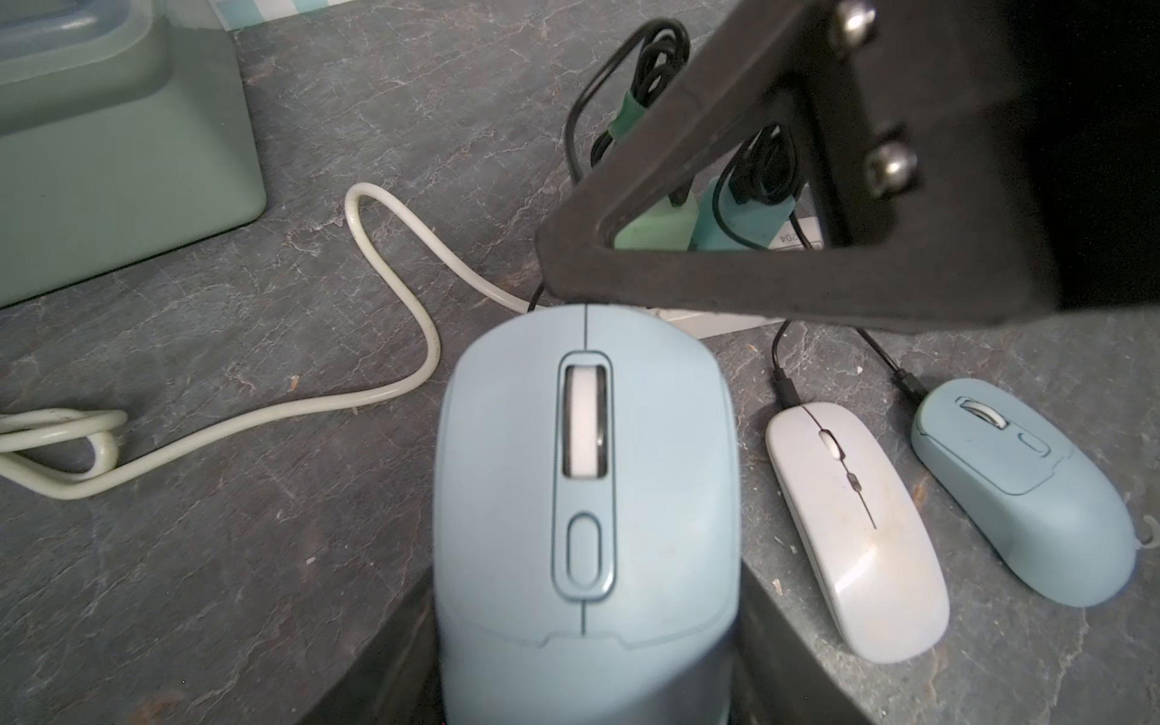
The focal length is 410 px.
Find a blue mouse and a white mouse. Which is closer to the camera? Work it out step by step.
Blue mouse: at (583, 502), depth ≈ 6.7 cm
White mouse: at (855, 533), depth ≈ 18.4 cm
Compare the depths: 6.7 < 18.4
Answer: blue mouse
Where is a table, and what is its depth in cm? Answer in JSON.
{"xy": [219, 565], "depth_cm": 18.8}
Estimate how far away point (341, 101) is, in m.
0.32
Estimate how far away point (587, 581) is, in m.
0.06
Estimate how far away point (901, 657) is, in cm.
17.5
